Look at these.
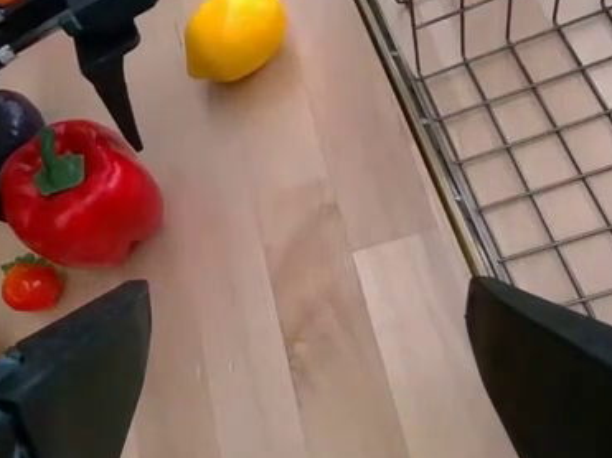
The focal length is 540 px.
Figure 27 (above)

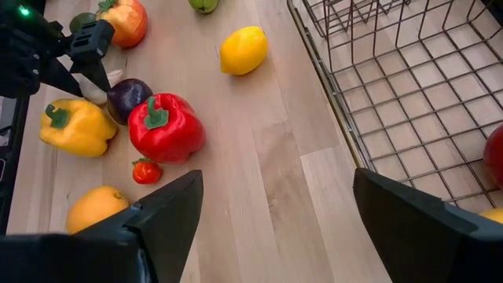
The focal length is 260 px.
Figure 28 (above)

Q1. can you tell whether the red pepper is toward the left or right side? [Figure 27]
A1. left

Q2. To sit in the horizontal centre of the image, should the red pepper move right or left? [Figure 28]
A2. right

